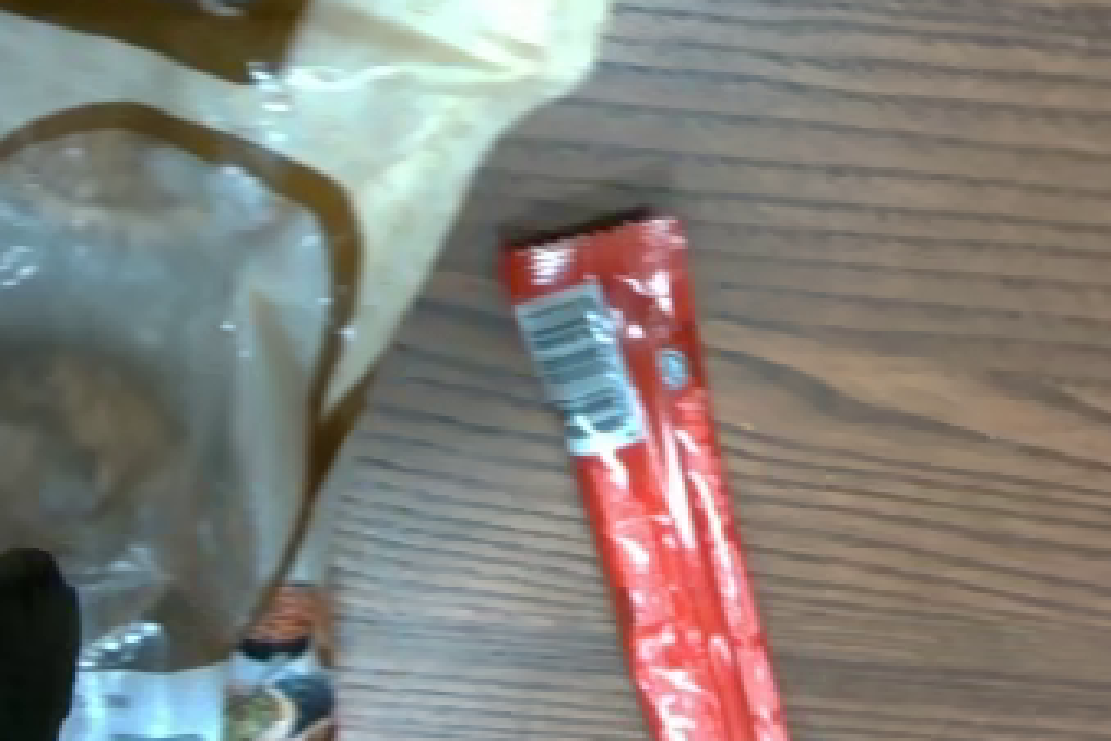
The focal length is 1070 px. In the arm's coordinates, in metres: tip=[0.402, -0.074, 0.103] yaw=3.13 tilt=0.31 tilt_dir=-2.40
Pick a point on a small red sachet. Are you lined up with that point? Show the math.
Small red sachet: at (598, 283)
Where the gripper would land: (479, 275)
Gap right in the picture ≈ 0.021 m
Gap up in the picture ≈ 0.000 m
Picture right, in the arm's axes = (cos(yaw), sin(yaw)) = (cos(3.13), sin(3.13)) = (-1.000, 0.012)
Picture up, in the arm's axes = (-sin(yaw), cos(yaw)) = (-0.012, -1.000)
Move = gap right × picture right + gap up × picture up = 0.021 × (-1.000, 0.012) + 0.000 × (-0.012, -1.000) = (-0.021, 0.000) m
New position = tip + move = (0.402, -0.074) + (-0.021, 0.000) = (0.381, -0.074) m
Distance to move = √((-0.021)² + 0.000²) = 0.021 m
Lined up (within 0.02 m)? 0.021 ≥ 0.02, so no
